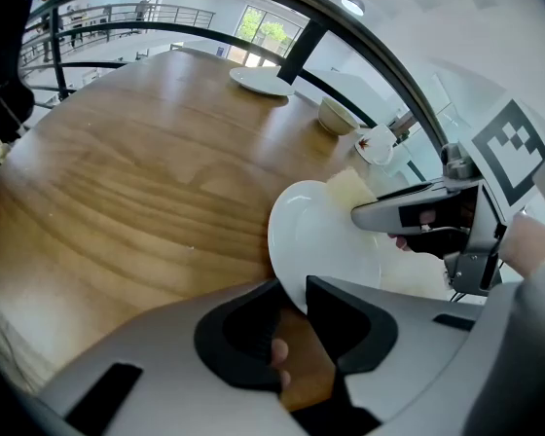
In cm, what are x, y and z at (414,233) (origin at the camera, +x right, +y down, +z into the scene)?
(12.1, 1.5, 9.4)

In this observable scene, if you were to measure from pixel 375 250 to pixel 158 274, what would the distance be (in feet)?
0.736

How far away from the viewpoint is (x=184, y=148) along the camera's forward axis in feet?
0.419

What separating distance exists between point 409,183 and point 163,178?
85.8cm

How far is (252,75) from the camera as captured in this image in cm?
24.7

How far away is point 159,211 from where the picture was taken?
0.099 m

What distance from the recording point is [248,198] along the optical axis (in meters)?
0.136

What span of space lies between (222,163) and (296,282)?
0.429 ft

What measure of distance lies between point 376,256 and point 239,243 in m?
0.168

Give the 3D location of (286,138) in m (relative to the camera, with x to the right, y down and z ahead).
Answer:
(0.020, -0.120, 0.204)

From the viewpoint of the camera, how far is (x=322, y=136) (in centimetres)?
26.4

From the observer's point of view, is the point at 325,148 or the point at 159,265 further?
the point at 325,148

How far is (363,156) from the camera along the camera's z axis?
319mm

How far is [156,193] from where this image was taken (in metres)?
0.102

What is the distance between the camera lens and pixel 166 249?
92 millimetres

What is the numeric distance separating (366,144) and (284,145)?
0.844ft

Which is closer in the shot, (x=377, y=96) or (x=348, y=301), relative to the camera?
(x=348, y=301)

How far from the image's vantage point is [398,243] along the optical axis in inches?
5.46

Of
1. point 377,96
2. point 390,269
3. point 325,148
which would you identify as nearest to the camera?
point 390,269

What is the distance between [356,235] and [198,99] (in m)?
0.283

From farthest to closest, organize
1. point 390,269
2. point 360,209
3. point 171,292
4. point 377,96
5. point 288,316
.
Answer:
point 377,96
point 390,269
point 360,209
point 288,316
point 171,292

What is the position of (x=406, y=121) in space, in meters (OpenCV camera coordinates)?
(1.802, -1.325, 1.279)
